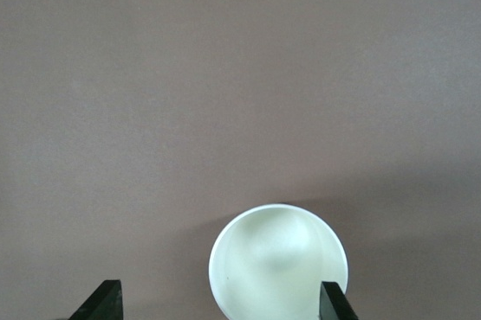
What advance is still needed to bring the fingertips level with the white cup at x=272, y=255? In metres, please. About 0.101m
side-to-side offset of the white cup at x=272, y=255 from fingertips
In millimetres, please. 34mm right
